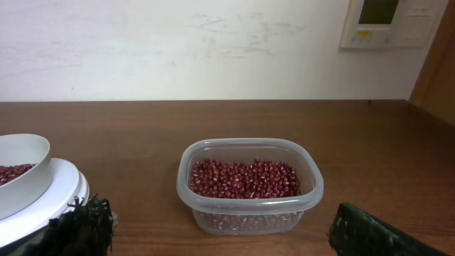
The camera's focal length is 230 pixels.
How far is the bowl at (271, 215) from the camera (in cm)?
24.1
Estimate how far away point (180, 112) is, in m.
0.559
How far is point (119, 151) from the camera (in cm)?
41.8
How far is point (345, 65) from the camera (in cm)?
60.1
